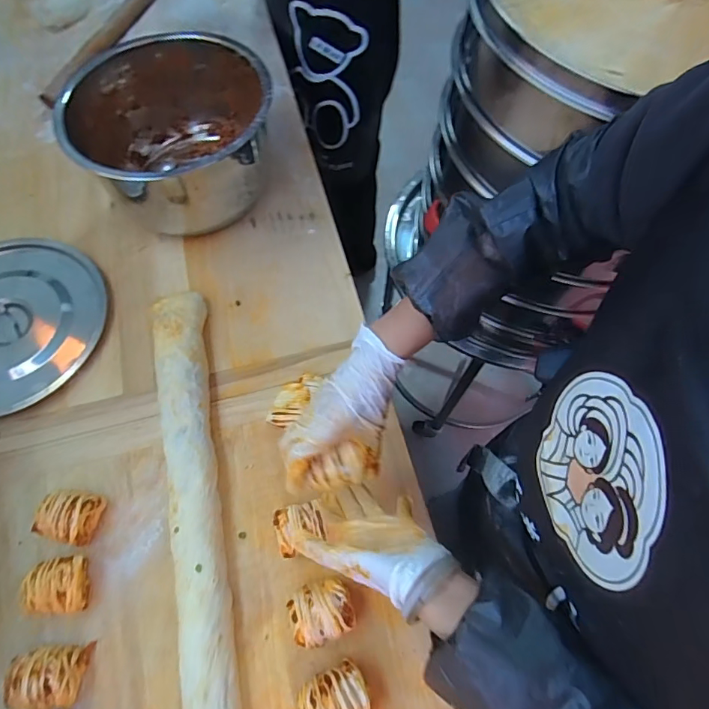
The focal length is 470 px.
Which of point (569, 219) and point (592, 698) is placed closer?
point (592, 698)

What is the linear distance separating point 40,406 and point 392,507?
1.599 feet

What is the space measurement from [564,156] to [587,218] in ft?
0.185

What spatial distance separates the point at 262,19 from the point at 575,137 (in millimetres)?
944

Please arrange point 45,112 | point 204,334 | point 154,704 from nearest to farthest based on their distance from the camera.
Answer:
point 154,704, point 204,334, point 45,112

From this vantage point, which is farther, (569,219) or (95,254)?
(95,254)

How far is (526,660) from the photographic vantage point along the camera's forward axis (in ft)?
1.007

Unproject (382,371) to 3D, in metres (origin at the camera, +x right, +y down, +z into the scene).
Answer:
(0.025, 0.016, 0.427)

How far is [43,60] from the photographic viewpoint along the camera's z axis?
0.978 metres

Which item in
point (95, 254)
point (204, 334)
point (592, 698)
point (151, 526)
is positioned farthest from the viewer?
point (95, 254)

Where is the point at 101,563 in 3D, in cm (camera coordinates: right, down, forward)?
(-29.7, 24.6, 52.5)

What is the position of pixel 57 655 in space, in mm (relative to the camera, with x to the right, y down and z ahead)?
(-307, 311, 457)

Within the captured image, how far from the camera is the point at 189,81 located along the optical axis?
772 millimetres

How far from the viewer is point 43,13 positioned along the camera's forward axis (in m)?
1.098

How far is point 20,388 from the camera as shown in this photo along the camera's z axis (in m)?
0.635

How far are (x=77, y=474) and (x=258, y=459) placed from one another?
22.9cm

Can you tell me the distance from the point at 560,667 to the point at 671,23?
0.647 metres

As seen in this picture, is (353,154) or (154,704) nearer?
(154,704)

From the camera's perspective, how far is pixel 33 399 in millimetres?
596

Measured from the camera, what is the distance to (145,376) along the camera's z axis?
0.625 meters

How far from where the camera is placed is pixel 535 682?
0.302 m

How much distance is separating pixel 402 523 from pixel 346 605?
0.400 ft

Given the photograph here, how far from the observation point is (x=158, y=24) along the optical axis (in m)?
1.083
